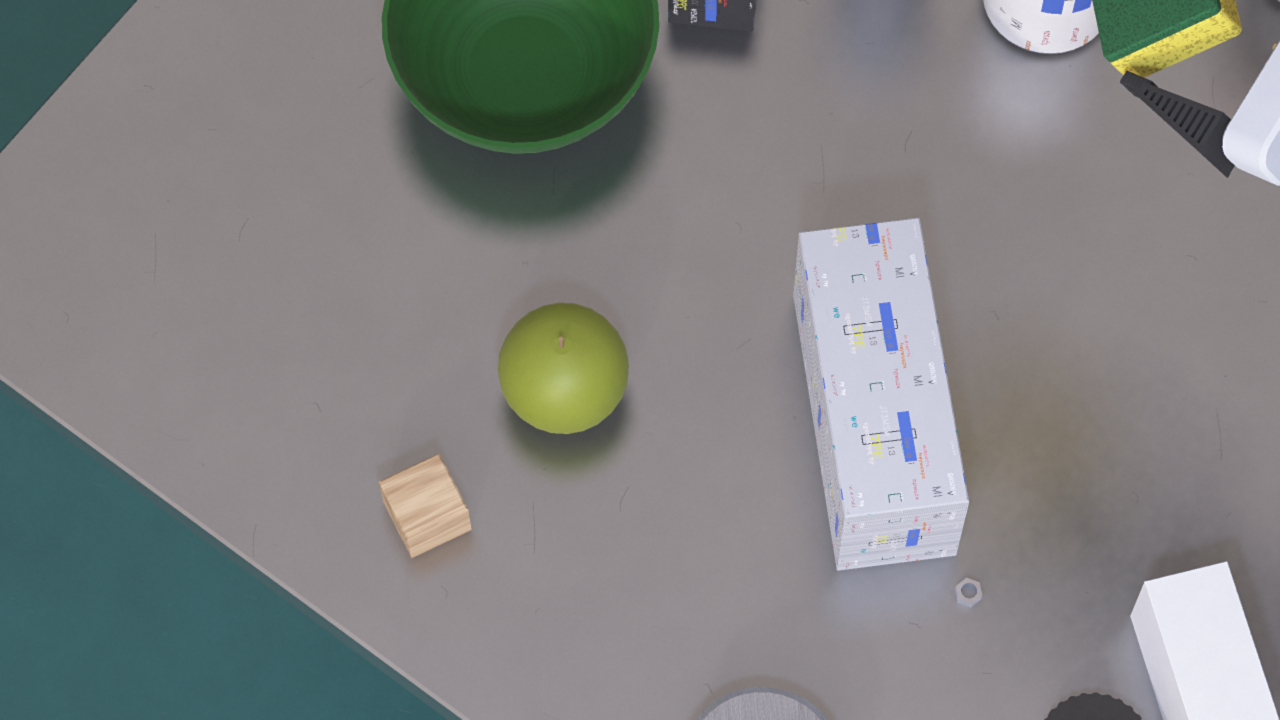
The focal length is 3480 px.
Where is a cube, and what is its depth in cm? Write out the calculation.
Pixel: (425, 505)
Edges: (407, 468), (444, 542)
Size in pixels = √((444 − 407)² + (542 − 468)²) = 83 px
Actual size ≈ 4.5 cm
Depth = focal length × actual size / size in pixels = 3480 × 4.5 / 83 = 188.7 cm
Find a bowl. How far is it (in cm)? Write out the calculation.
Pixel: (520, 65)
Edges: (394, 77), (644, 77)
Size in pixels = 644 − 394 = 250 px
Actual size ≈ 13.8 cm
Depth = focal length × actual size / size in pixels = 3480 × 13.8 / 250 = 192.1 cm
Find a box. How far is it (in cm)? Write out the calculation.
Pixel: (879, 394)
Edges: (853, 226), (907, 561)
Size in pixels = √((907 − 853)² + (561 − 226)²) = 339 px
Actual size ≈ 18.0 cm
Depth = focal length × actual size / size in pixels = 3480 × 18.0 / 339 = 184.8 cm
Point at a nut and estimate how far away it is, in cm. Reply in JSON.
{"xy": [968, 600], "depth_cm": 185.0}
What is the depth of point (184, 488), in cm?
188.4
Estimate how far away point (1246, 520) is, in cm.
187.2
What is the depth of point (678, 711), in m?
1.836
